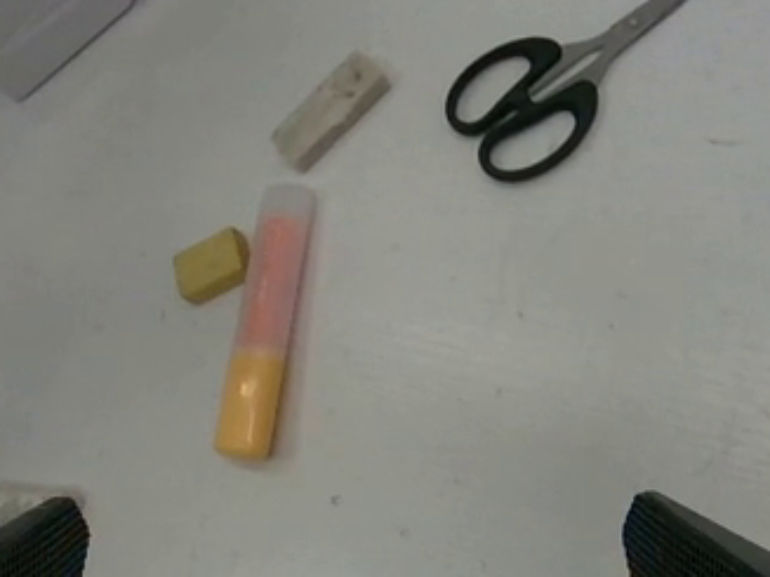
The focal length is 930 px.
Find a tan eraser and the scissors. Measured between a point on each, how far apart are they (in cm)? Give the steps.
Tan eraser: pixel (208, 264), depth ≈ 40.0 cm
Scissors: pixel (556, 71), depth ≈ 36.1 cm
Offset in the image plane ≈ 15.9 cm
Depth offset = 40.0 - 36.1 = 3.9 cm
Total distance = √(offset in the image plane² + depth offset²) = √(15.9² + 3.9²) = 16.4 cm
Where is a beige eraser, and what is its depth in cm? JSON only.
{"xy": [333, 107], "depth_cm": 39.4}
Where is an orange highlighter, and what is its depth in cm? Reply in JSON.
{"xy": [262, 352], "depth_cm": 37.4}
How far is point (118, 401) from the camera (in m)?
0.420
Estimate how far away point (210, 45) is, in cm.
44.5
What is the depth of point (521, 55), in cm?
37.0
